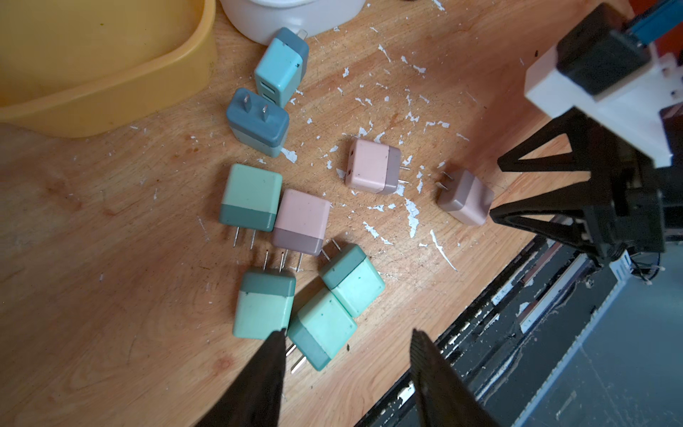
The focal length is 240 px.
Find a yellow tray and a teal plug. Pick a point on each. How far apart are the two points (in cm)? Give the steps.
Yellow tray: at (98, 63), depth ≈ 18.6 cm
Teal plug: at (352, 279), depth ≈ 20.1 cm
Offset across the image ≈ 25.6 cm
Depth offset = 20.1 − 18.6 = 1.5 cm
Total distance = √(offset across the image² + depth offset²) = √(25.6² + 1.5²) = 25.6 cm
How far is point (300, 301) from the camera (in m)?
0.214
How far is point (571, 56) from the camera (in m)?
0.138
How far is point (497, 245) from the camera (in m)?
0.281
